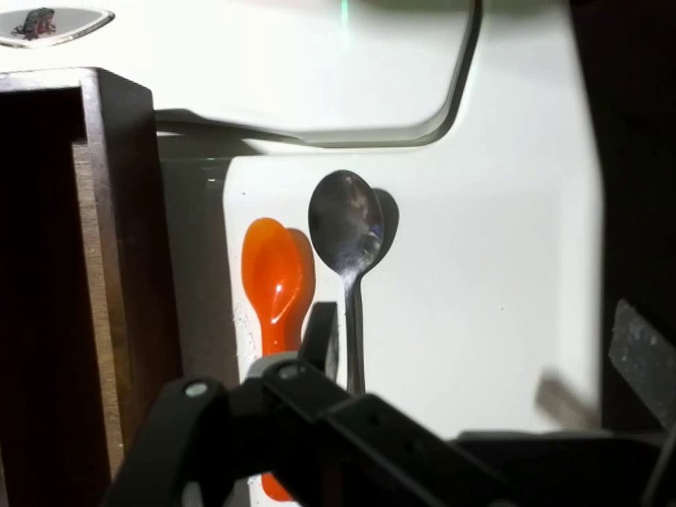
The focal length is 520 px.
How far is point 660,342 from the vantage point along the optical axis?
0.128 m

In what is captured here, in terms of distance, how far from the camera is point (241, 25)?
0.292 metres

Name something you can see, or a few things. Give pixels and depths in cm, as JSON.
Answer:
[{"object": "brown rack", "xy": [133, 212], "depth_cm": 25.5}, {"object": "orange spoon", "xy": [271, 263], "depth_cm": 28.2}, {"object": "grey spoon", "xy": [347, 218], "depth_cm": 27.9}]

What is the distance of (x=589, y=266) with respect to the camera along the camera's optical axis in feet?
0.872

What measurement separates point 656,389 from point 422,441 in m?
0.083

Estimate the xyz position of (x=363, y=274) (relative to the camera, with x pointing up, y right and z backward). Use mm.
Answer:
(-11, 14, -283)

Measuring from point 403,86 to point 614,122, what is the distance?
0.971 m

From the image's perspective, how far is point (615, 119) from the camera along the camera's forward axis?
105.3cm

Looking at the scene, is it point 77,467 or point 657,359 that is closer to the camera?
point 657,359

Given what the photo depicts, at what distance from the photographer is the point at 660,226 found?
41.69 inches

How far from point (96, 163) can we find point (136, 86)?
5.2cm

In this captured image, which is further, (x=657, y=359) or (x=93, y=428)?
(x=93, y=428)

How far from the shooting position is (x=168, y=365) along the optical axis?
0.918 ft

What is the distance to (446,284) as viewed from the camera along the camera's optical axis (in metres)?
0.278

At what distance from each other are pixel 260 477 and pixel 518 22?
0.287 m

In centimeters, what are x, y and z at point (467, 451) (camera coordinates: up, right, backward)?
(-3.3, 2.2, -8.5)

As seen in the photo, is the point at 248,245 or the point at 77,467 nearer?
the point at 248,245

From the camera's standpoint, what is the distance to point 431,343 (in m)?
0.282
